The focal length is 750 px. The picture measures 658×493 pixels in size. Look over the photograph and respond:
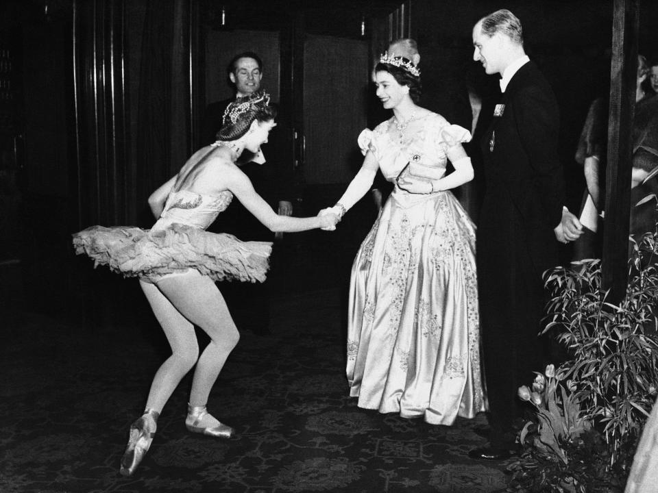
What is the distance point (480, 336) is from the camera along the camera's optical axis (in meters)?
3.63

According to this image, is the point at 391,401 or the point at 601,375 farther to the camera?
the point at 391,401

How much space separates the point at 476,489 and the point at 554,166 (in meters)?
1.31

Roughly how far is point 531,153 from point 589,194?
1.34m

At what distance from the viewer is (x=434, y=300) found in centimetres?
363

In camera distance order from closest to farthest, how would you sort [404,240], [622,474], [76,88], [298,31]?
1. [622,474]
2. [404,240]
3. [76,88]
4. [298,31]

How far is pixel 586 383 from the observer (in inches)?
104

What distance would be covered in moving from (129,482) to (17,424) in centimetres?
100

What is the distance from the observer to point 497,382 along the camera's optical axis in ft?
10.5

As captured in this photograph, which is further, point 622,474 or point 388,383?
point 388,383

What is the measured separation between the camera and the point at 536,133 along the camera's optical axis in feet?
9.83

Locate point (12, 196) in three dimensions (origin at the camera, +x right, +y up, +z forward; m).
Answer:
(-3.66, 0.58, 8.70)

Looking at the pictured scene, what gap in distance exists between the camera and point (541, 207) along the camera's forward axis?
3.10m

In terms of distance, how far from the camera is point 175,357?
127 inches

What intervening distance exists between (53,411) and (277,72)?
11.4 ft

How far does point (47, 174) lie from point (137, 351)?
1.80 m

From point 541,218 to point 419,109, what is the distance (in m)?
0.96

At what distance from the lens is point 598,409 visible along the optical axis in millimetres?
2631

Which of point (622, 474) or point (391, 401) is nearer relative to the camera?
point (622, 474)

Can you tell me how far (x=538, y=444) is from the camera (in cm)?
266

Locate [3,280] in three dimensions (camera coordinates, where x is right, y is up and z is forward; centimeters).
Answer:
(-325, -34, 752)

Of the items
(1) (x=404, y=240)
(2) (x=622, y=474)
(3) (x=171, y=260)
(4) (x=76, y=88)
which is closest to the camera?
(2) (x=622, y=474)

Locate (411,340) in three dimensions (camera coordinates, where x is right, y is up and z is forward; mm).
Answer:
(404, -461, 3686)
